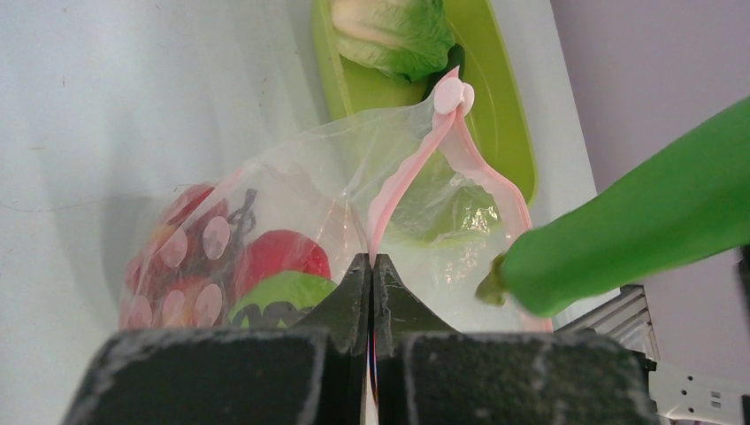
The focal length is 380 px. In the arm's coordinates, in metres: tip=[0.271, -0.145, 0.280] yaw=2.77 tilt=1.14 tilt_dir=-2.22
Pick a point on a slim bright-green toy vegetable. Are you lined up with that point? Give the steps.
Slim bright-green toy vegetable: pixel (668, 217)
Going straight down, the gripper lands at: (237, 278)
Offset right in the picture ≈ 0.033 m
Offset up in the picture ≈ 0.006 m
Picture right, in the arm's axes = (cos(yaw), sin(yaw)) = (cos(2.77), sin(2.77)) = (-0.932, 0.363)
Picture up, in the arm's axes = (-sin(yaw), cos(yaw)) = (-0.363, -0.932)
Move = offset right * picture right + offset up * picture up = 0.033 * (-0.932, 0.363) + 0.006 * (-0.363, -0.932) = (-0.033, 0.006) m
Target = tip + move = (0.271, -0.145) + (-0.033, 0.006) = (0.238, -0.139) m
Length of the move = sqrt((-0.033)^2 + 0.006^2) = 0.034 m
Lined up (within 0.02 m)? 0.034 >= 0.02, so no
